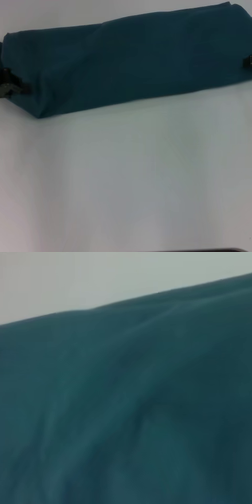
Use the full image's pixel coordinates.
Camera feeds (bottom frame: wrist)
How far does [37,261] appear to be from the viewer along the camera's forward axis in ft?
1.366

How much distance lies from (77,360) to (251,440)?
0.418ft

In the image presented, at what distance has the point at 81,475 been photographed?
268mm

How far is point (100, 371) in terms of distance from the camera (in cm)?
29.2

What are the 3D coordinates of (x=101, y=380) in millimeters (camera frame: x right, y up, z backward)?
(-14, -2, -290)

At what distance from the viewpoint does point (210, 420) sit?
0.248 meters

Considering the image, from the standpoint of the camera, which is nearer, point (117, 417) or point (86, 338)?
point (117, 417)

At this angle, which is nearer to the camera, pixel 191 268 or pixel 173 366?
pixel 173 366

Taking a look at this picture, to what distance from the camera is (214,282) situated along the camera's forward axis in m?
0.307

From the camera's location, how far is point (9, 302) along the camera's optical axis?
0.404 metres

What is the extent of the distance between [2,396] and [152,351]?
4.33 inches

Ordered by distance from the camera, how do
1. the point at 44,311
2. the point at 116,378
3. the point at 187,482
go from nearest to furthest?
1. the point at 187,482
2. the point at 116,378
3. the point at 44,311

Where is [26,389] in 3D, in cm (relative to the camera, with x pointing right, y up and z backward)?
(-6.4, -0.8, -32.0)

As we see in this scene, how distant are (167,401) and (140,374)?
0.080ft

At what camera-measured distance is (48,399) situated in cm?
30.7

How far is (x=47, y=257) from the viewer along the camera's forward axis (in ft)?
1.356

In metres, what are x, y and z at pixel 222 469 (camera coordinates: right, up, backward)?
(0.046, -0.044, -0.230)

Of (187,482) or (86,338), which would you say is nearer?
(187,482)

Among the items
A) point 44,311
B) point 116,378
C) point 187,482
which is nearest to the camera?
point 187,482

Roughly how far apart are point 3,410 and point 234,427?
0.509 feet

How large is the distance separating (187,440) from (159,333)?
72mm

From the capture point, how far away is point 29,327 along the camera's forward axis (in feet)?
1.143

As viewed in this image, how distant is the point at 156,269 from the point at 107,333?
67mm
